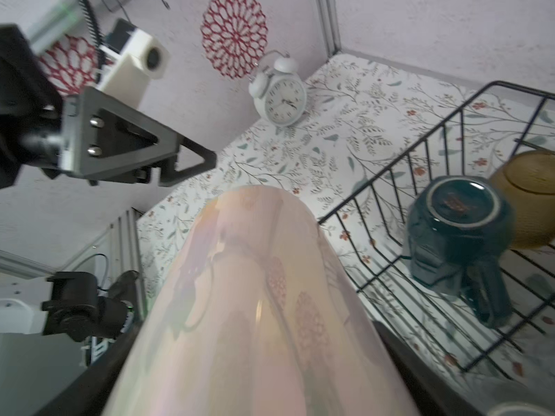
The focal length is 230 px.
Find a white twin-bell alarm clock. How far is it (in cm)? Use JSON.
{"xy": [280, 97], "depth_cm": 50.2}
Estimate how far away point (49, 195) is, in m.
0.584
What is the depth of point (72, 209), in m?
0.628
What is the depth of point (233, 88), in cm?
62.1
